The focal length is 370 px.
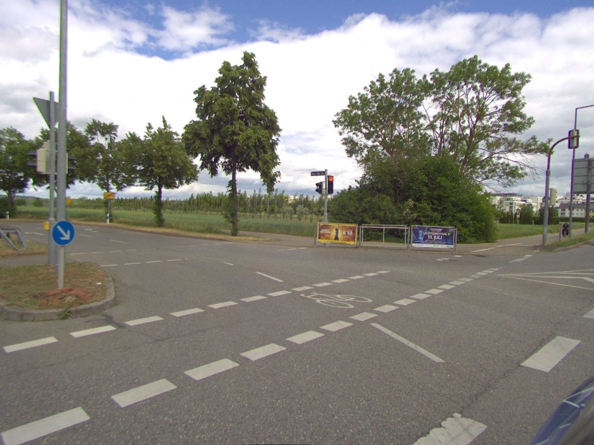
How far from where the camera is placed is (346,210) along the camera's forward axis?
23919 millimetres

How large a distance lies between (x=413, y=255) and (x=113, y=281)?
10.6 m

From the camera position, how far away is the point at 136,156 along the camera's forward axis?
28173mm

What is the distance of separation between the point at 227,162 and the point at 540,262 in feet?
62.1

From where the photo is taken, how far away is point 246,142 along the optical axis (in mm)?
20561

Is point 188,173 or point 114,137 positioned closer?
point 188,173

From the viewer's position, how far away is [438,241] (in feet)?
53.4

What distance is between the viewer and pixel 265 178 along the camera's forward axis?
21290 millimetres

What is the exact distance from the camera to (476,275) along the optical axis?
9860 millimetres

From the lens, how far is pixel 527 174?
1204 inches

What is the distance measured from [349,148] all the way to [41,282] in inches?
1206

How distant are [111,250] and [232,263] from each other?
6405mm

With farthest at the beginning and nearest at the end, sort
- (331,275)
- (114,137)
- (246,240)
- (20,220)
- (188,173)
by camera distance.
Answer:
(20,220) > (114,137) > (188,173) > (246,240) > (331,275)

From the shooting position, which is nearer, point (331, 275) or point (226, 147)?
point (331, 275)

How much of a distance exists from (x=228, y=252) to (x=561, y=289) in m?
10.3

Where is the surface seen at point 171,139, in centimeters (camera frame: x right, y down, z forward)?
(-990, -632, 2858)

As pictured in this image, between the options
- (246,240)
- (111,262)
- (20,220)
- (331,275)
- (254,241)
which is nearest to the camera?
(331,275)

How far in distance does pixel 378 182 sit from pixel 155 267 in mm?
18380

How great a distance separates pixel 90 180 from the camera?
4264 centimetres

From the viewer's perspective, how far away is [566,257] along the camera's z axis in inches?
589

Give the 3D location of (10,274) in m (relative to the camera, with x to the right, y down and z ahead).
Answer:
(-6.13, 1.07, 7.59)

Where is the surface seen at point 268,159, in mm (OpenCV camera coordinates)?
(-1655, -3505, 21132)

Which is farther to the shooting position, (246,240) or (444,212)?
(444,212)
